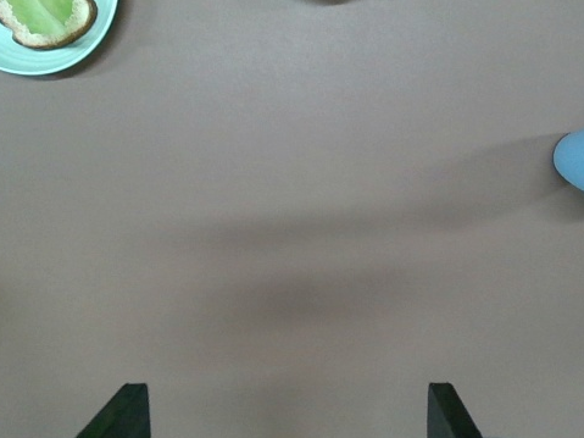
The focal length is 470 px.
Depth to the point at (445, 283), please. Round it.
55 centimeters
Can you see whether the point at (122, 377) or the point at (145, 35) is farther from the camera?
The point at (122, 377)
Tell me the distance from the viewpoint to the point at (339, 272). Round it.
55 centimeters
